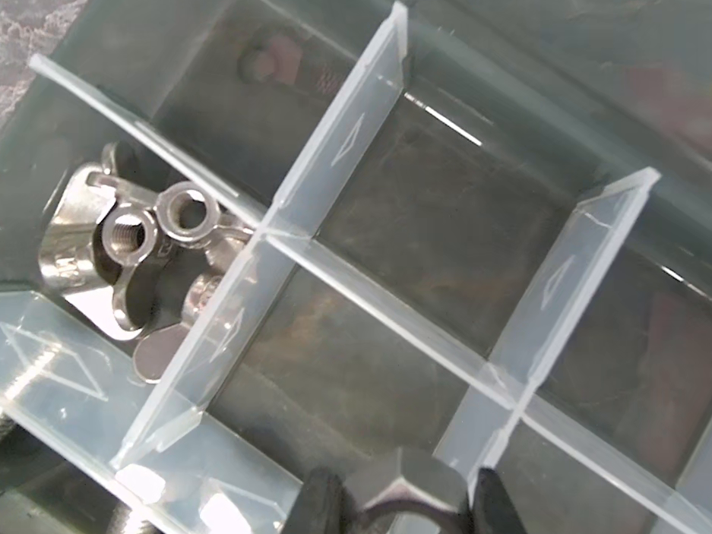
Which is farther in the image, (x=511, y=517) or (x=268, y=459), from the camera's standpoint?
(x=268, y=459)

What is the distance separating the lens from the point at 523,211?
171mm

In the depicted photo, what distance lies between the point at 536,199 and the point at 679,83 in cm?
6.6

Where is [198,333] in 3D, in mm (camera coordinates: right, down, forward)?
(-36, 14, 127)

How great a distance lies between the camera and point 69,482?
0.624 feet

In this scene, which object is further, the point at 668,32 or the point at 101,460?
the point at 668,32

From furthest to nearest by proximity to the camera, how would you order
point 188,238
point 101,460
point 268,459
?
point 268,459, point 188,238, point 101,460

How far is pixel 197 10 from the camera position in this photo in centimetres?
17.3

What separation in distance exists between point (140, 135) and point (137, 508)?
82 mm

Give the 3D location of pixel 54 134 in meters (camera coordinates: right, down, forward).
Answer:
(-0.086, -0.037, 0.154)

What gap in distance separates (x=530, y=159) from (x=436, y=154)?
32mm

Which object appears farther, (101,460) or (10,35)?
(10,35)

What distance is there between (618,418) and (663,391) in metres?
0.017

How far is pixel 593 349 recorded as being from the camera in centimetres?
16.9

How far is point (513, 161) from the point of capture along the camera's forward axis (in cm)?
17.1

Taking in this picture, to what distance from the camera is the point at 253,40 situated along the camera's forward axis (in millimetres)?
182

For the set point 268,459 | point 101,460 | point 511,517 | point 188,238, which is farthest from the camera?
point 268,459

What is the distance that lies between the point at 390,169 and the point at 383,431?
3.28 inches

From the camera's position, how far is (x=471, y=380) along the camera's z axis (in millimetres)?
120

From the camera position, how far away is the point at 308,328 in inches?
7.10

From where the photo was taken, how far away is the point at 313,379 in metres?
0.180

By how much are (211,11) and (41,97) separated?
0.064m

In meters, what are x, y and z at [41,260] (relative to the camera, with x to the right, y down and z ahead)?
(-0.097, -0.003, 0.171)
